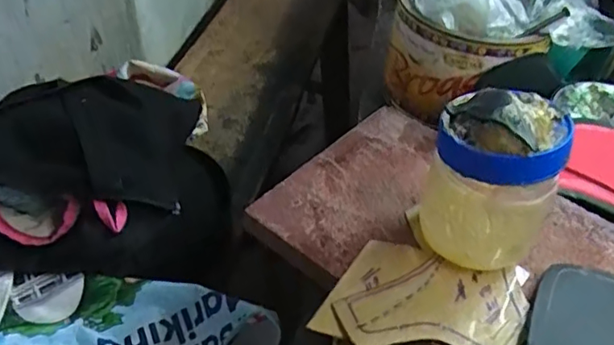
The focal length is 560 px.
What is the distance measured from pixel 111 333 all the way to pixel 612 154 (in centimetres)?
49.5

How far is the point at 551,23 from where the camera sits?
482 mm

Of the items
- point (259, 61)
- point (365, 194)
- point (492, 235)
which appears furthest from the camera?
point (259, 61)

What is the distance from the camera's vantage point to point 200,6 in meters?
1.398

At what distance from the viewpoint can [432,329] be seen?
329 millimetres

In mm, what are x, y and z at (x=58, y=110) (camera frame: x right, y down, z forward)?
(-273, -69, 613)

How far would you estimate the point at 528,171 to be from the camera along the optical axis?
0.302 metres

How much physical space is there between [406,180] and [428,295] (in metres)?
0.109

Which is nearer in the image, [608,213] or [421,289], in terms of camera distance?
[421,289]

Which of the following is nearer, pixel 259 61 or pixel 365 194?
pixel 365 194

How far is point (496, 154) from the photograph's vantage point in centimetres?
30.0

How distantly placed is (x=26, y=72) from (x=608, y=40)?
69.4cm

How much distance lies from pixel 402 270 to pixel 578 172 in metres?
0.177

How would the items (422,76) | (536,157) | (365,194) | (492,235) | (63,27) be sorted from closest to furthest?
(536,157) → (492,235) → (365,194) → (422,76) → (63,27)

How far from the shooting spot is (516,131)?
296 millimetres

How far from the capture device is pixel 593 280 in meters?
0.360

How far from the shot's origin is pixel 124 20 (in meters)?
1.026

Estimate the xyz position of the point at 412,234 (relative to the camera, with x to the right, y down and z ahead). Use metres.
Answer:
(0.073, 0.044, 0.390)

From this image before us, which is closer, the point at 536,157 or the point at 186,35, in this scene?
the point at 536,157

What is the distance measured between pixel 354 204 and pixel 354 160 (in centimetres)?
4.7

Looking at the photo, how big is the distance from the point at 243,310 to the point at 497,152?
32.8cm

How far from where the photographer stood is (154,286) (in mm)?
585

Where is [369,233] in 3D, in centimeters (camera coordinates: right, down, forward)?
(4.3, 4.2, 38.9)
